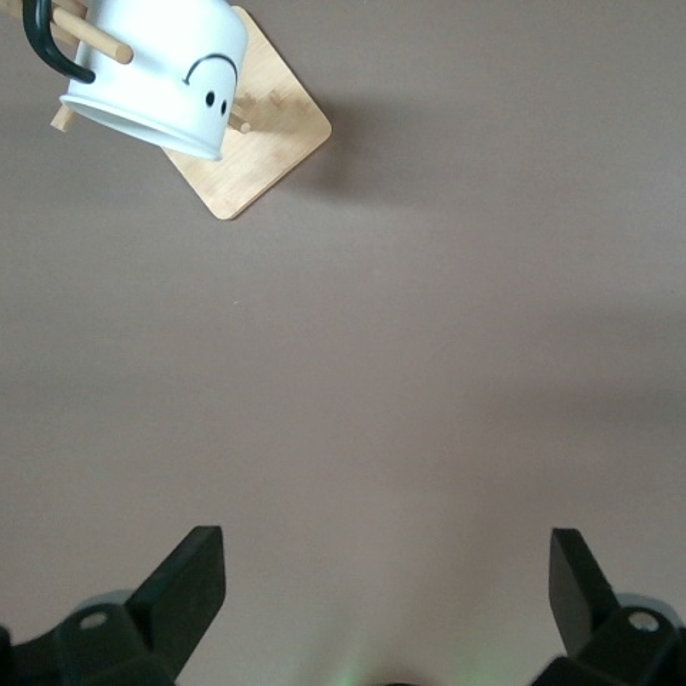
jaw tips to the cup @ [167, 99] forward along the gripper's pointing direction ... 166 mm
the cup @ [167, 99] up/down offset (gripper frame) ... Up: 191 mm
the cup @ [167, 99] lateral displacement relative to the gripper ... Left: 135 mm
